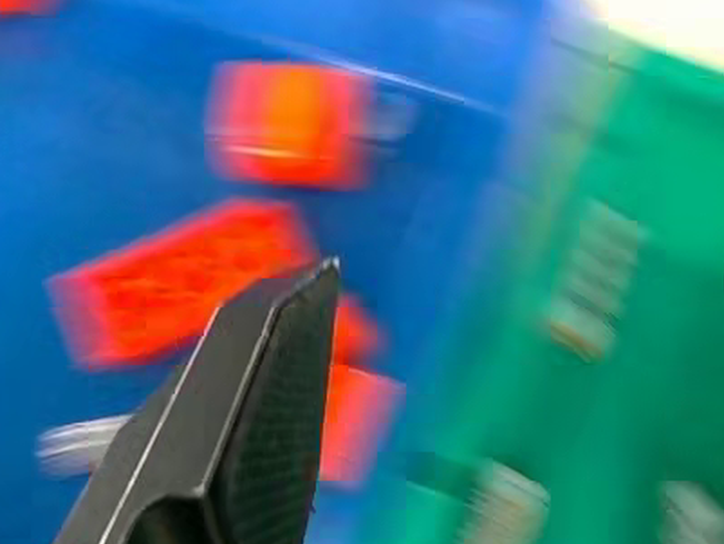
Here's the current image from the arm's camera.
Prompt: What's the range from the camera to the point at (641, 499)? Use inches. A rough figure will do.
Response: roughly 7 in

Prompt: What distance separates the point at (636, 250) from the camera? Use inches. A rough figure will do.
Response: roughly 8 in

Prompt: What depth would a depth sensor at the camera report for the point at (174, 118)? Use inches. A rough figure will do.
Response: roughly 10 in

